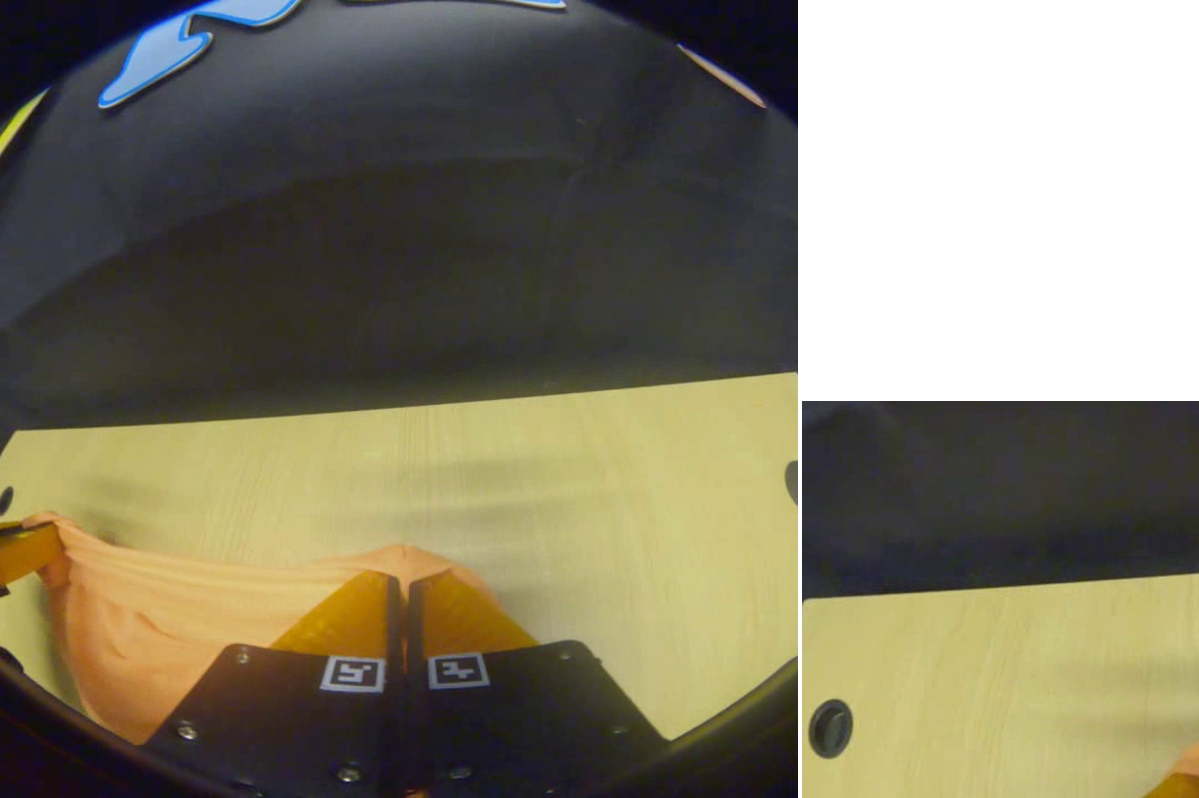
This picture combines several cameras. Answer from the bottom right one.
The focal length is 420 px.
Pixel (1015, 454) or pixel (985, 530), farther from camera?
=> Pixel (985, 530).
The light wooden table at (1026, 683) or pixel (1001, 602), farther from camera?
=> Pixel (1001, 602).
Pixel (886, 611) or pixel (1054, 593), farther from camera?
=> Pixel (886, 611).
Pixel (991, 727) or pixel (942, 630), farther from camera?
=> Pixel (942, 630).
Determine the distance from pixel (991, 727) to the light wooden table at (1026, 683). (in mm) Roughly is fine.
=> 51 mm.
